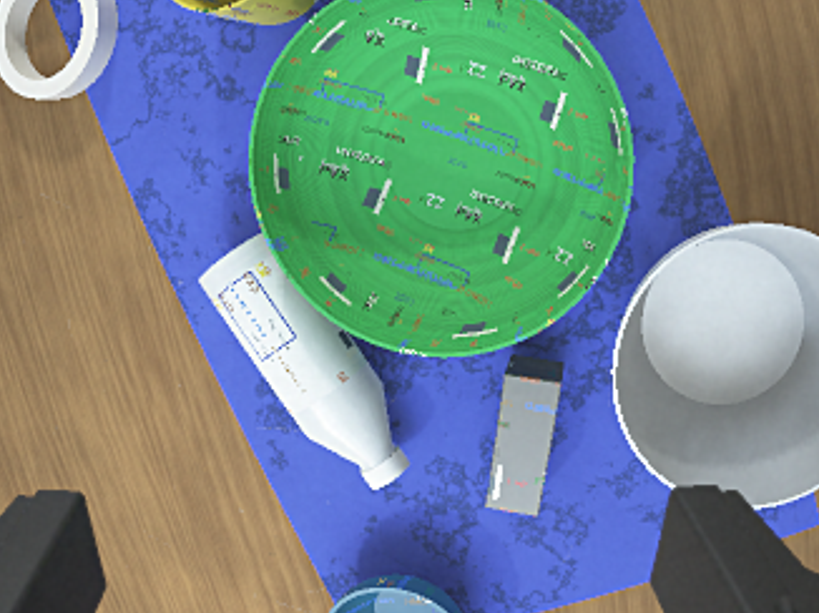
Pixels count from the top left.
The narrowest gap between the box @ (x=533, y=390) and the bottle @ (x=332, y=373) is 52 mm.
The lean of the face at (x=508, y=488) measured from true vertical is 90 deg.
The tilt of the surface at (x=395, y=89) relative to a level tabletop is 27 deg.
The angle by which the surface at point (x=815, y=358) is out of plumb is 14 deg.
